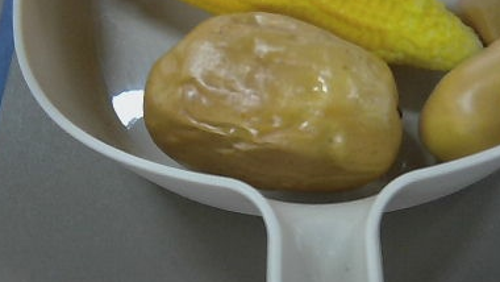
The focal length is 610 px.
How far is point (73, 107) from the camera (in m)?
0.217
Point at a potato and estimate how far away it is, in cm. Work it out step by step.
Pixel: (266, 102)
Edge pixels: (152, 67), (400, 139)
Span in the image = √((400 − 152)² + (139 − 67)²) = 258 px
Real span ≈ 8.6 cm
Distance = focal length × real span / span in the image = 610 × 8.6 / 258 = 20.3 cm
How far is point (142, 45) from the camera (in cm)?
25.2
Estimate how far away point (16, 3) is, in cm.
20.9
